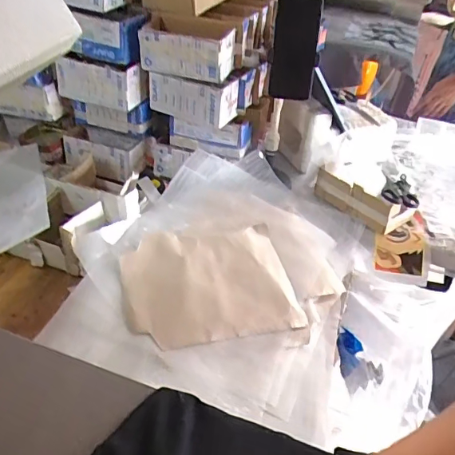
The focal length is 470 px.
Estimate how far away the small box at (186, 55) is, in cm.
85.0
